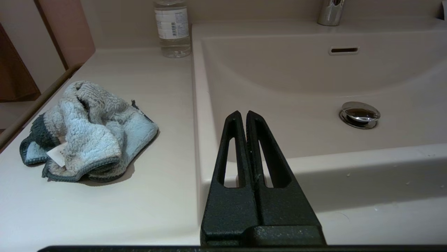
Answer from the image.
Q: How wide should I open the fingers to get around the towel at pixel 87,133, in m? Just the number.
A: 0.112
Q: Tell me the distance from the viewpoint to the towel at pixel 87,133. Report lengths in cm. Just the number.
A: 20.9
